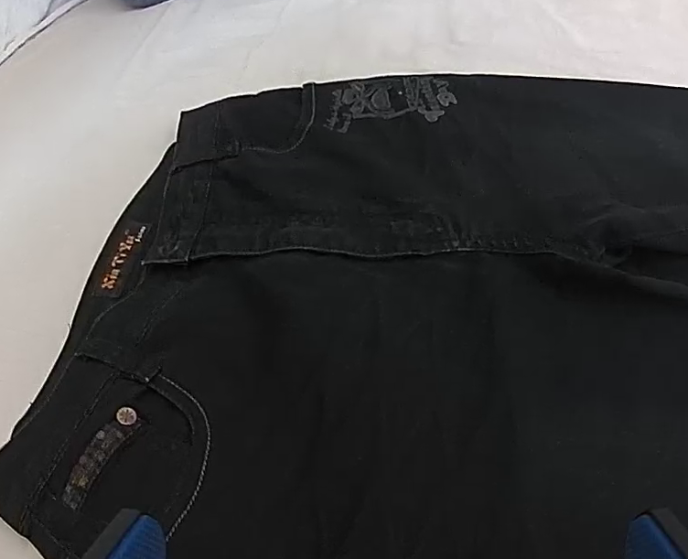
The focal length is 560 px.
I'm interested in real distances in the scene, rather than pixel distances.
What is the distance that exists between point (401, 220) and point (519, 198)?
69 millimetres

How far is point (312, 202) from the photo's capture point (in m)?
0.33

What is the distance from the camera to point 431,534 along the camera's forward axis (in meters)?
0.19

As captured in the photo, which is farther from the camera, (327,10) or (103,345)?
(327,10)

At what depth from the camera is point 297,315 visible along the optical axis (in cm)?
27.4

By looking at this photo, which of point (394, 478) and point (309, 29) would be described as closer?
point (394, 478)

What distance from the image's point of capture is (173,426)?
240 millimetres

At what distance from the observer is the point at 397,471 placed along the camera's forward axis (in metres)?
0.21

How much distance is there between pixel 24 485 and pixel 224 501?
0.356ft

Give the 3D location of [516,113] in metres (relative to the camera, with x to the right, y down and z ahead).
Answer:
(0.116, -0.116, 0.367)

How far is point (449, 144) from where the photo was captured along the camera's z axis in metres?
0.35

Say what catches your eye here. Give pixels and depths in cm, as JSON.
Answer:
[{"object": "white bed", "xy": [392, 16], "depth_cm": 59.3}, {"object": "hip pocket", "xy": [118, 436], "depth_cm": 24.0}]

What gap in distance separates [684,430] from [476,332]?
0.342 feet

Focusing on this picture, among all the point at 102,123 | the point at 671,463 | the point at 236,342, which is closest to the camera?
the point at 671,463

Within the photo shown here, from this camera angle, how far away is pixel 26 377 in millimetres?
301

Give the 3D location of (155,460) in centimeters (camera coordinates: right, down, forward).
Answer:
(-8.4, 7.7, 22.9)

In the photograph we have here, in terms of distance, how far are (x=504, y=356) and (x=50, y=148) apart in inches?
19.23

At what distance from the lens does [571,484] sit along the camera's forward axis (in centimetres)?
19.5
